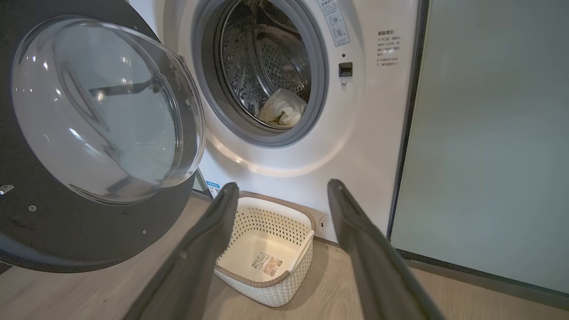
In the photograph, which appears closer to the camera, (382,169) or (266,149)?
(382,169)

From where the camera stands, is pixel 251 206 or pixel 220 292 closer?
pixel 220 292

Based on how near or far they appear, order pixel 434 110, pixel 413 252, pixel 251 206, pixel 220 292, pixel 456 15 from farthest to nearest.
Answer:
pixel 251 206 → pixel 220 292 → pixel 413 252 → pixel 434 110 → pixel 456 15

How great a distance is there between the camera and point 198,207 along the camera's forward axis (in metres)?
0.896

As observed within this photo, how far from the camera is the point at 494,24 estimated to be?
23.3cm

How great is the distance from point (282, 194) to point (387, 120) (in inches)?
13.37

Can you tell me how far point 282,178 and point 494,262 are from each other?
46.8cm

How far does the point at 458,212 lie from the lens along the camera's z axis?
0.382m

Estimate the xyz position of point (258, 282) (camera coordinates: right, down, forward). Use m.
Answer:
(-0.044, 0.233, 0.408)

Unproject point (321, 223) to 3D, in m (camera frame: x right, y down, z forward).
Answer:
(0.106, 0.174, 0.587)

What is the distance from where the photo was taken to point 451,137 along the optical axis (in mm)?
320

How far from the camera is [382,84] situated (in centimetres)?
32.5

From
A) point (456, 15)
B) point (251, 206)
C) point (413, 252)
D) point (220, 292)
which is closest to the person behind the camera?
point (456, 15)

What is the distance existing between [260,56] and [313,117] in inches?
17.84

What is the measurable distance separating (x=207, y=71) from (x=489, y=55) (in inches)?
20.18

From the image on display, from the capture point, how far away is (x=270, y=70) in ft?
2.521

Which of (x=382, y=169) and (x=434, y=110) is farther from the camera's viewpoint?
(x=382, y=169)

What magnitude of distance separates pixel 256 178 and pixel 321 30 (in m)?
0.400

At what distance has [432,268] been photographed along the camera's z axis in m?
0.523

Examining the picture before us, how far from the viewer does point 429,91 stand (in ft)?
0.989

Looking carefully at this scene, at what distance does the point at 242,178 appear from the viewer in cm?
65.2

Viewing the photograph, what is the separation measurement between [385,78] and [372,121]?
0.072 meters

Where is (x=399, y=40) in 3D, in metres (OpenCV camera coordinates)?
(0.158, -0.160, 0.284)
